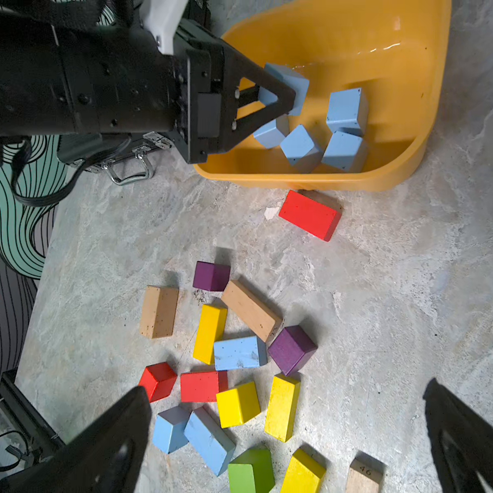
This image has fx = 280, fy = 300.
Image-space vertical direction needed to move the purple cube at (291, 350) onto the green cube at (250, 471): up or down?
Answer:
down
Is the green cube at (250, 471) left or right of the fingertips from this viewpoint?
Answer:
left
